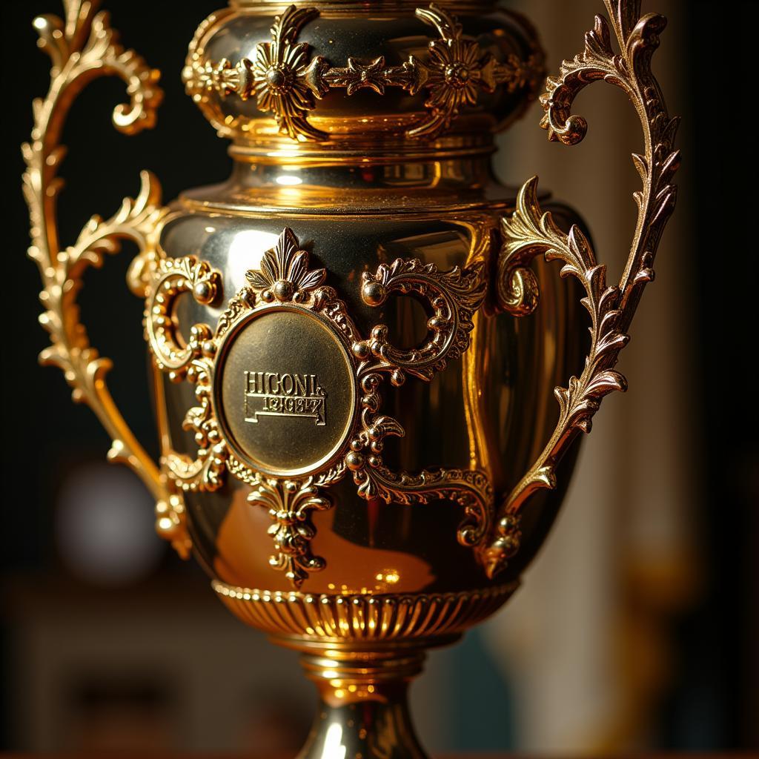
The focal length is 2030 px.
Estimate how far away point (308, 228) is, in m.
0.693
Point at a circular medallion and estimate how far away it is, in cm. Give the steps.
Position in the image: (284, 391)
Endpoints: (276, 308), (292, 475)
Size in pixels = √((292 − 276)² + (475 − 308)²) = 168 px
Actual size ≈ 5.8 cm
Distance from the camera = focal length × actual size ÷ size in pixels = 2030 × 5.8 ÷ 168 = 70.1 cm
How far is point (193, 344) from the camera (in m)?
0.713
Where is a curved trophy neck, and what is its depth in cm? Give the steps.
Position in the image: (366, 164)
Endpoints: (233, 166), (488, 164)
Size in pixels = √((488 − 233)² + (166 − 164)²) = 255 px
Actual size ≈ 9.0 cm
Distance from the camera = focal length × actual size ÷ size in pixels = 2030 × 9.0 ÷ 255 = 71.6 cm
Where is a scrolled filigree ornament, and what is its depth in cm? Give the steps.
Position in the image: (367, 376)
Endpoints: (148, 310), (491, 488)
Size in pixels = √((491 − 148)² + (488 − 310)²) = 386 px
Actual size ≈ 13.3 cm
Distance from the camera = focal length × actual size ÷ size in pixels = 2030 × 13.3 ÷ 386 = 69.9 cm
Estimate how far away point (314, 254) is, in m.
0.689
